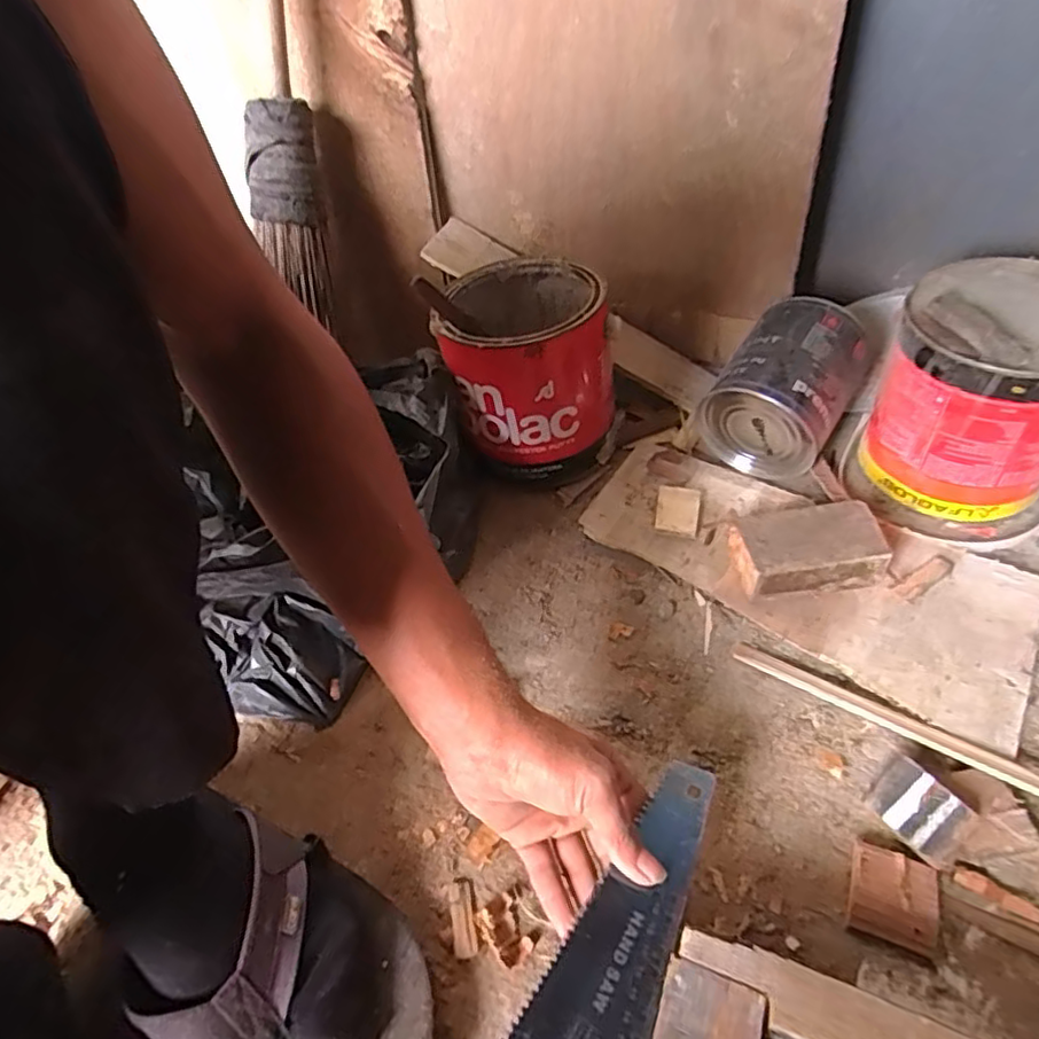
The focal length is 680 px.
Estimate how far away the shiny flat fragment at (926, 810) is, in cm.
41.2
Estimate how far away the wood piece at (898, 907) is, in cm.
38.7
